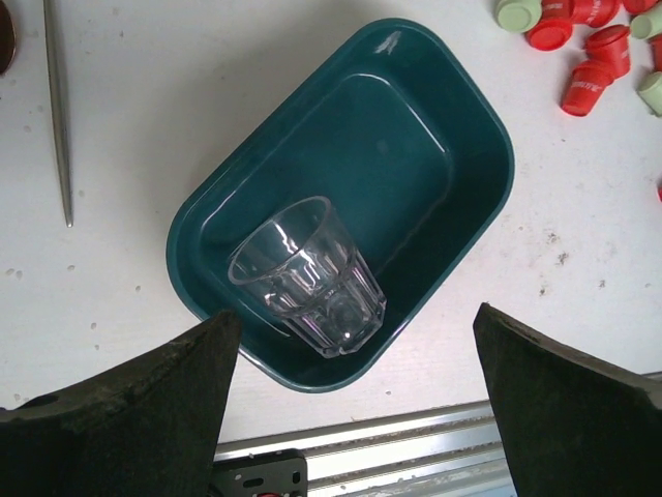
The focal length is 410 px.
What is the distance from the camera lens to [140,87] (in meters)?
0.279

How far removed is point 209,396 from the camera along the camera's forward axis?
123mm

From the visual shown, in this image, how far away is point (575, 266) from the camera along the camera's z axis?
420 mm

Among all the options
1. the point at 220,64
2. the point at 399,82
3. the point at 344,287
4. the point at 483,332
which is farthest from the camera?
the point at 399,82

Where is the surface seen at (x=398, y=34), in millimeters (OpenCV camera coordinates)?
(46, -148, 275)

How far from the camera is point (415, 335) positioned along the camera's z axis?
14.48 inches

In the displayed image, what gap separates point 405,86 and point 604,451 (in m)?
0.306

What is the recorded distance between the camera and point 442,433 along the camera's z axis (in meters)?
0.387

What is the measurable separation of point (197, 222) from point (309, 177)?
93 millimetres

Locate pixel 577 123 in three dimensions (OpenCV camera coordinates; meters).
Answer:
(0.249, -0.128, 0.406)

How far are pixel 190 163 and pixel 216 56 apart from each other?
80 mm

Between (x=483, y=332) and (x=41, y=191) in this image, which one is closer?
(x=483, y=332)

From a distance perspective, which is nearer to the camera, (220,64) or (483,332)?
(483,332)

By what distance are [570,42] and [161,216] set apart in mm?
412

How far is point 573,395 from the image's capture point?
0.087 m

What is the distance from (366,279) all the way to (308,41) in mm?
189

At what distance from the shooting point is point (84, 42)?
266mm

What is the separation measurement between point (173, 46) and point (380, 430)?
1.158ft

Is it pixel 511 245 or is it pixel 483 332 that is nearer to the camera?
pixel 483 332

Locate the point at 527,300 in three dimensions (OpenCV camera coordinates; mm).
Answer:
(196, 51, 405)

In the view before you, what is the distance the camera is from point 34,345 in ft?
0.901

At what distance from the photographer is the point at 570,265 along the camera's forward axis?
1.372 feet

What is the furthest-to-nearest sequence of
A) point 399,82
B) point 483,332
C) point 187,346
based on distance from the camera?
point 399,82
point 483,332
point 187,346
